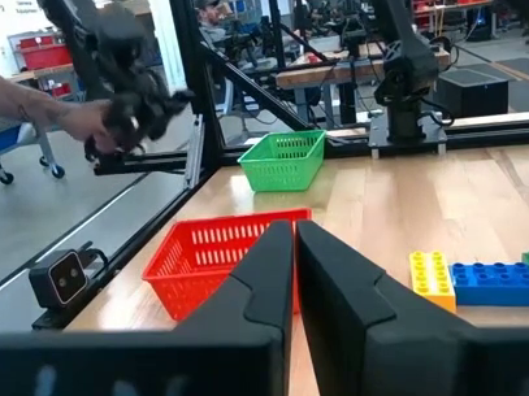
| the mid-table column at [506, 282] left or right of hand | right |
| forward distance from fingertips along the approach axis to the mid-table column at [506, 282] (cm) | 18.9 |
| vertical error from the tool axis to the mid-table column at [506, 282], wrist view (cm; count up as positive) | -15.2 |
